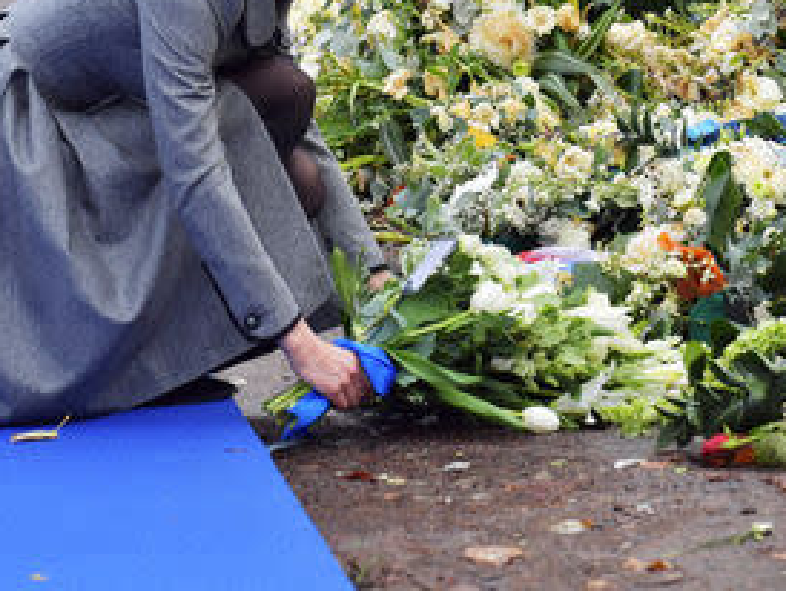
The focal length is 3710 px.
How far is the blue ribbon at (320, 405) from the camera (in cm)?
517.9
